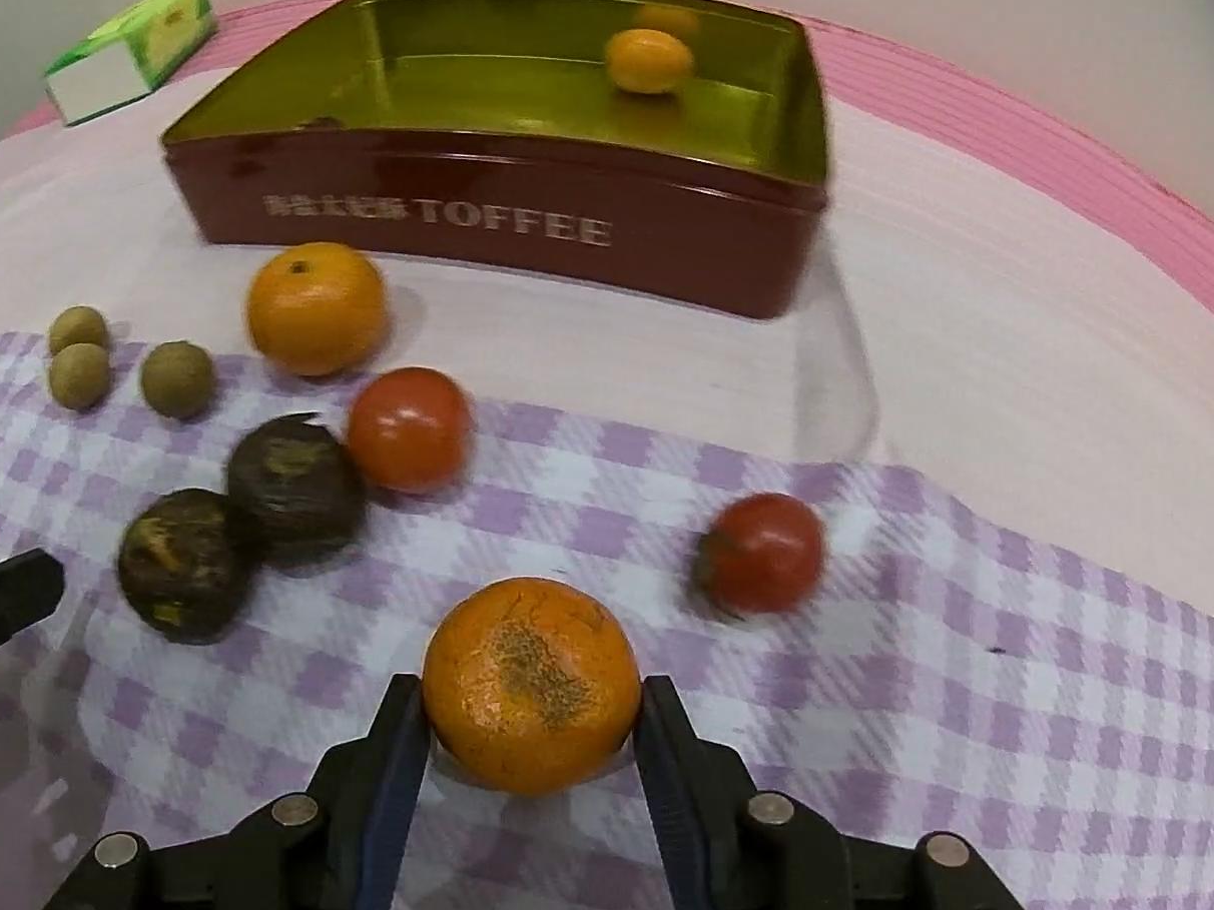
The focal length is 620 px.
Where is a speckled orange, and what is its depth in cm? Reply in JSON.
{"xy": [530, 685], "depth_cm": 10.3}
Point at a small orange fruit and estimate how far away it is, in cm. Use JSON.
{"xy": [649, 61], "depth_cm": 21.3}
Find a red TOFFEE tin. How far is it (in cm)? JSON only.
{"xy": [492, 223], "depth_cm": 17.2}
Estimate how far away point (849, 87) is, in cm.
25.1
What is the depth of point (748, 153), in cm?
21.4
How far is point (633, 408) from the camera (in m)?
0.163
